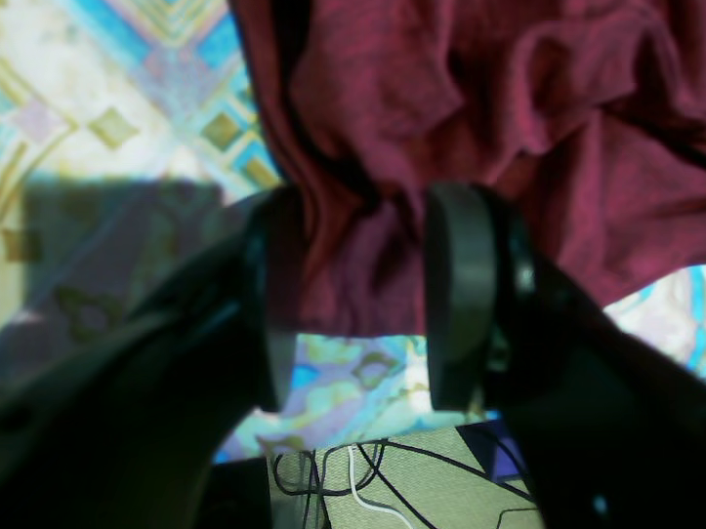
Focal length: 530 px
Say whether the spot at pixel column 114, row 421 is located less than 10cm from the camera that shot this. (yes/no)
Yes.
Camera-to-spot at pixel column 424, row 482 range, in cm? Reply in plain English.
It's roughly 107.7cm from the lens.
How far is the t-shirt at column 627, row 41 from where the picture was taken, in cm? Reply in plain English.
12.5cm or so.
